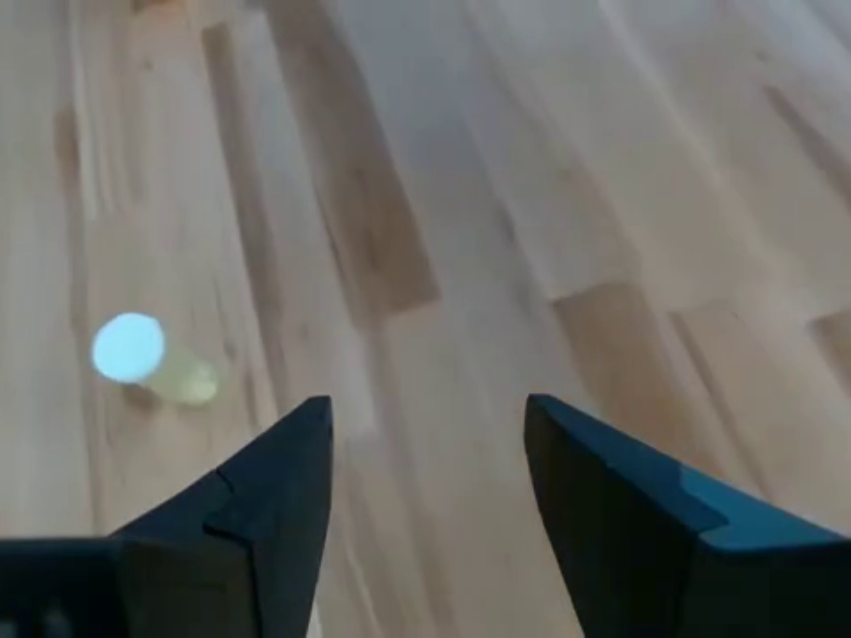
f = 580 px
- how far left-right is the yellowish bottle at (137, 351) relative to the hand
In cm, please.
- 10.2 cm left
- How far away from the viewer does the yellowish bottle at (137, 351) sit, in cm?
- 21.5 cm
